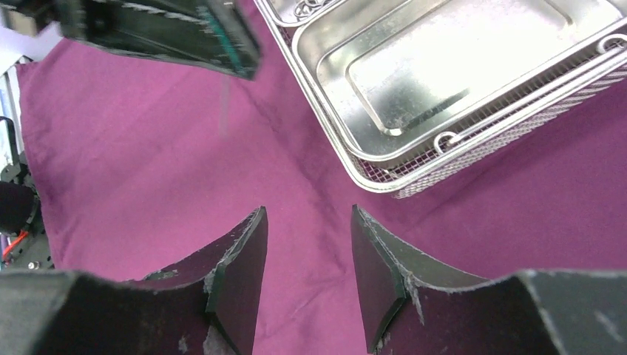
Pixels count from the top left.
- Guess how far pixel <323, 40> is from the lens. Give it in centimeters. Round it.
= 31
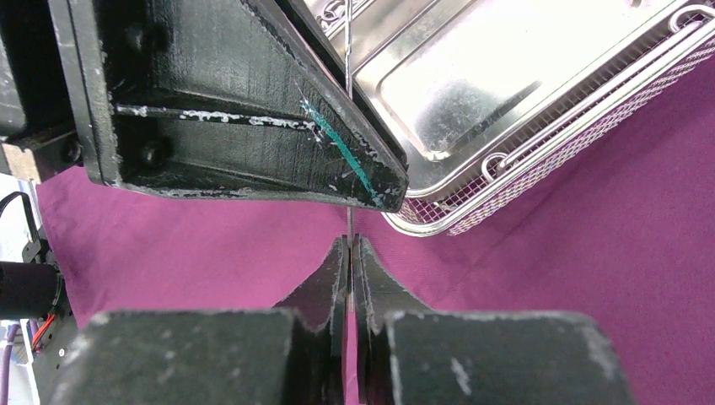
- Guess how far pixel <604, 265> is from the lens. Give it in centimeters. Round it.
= 22
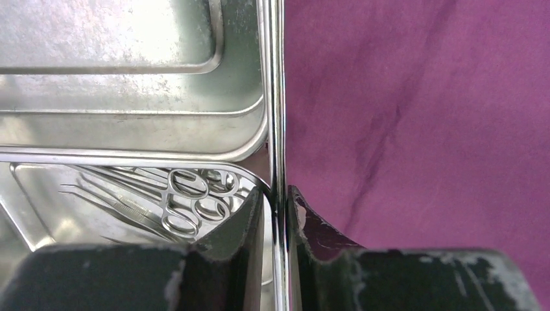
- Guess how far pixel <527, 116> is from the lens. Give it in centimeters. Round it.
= 16
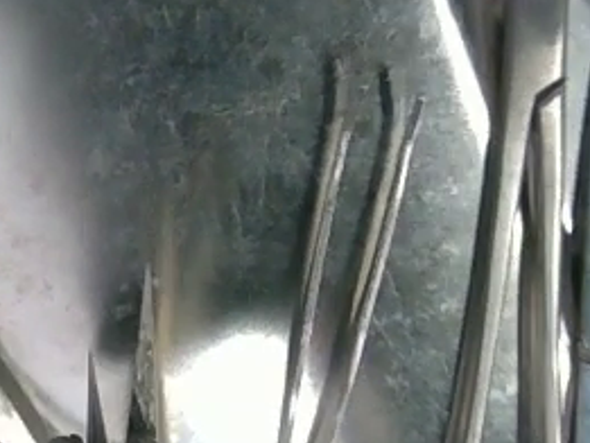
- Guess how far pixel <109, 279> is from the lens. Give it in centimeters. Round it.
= 16
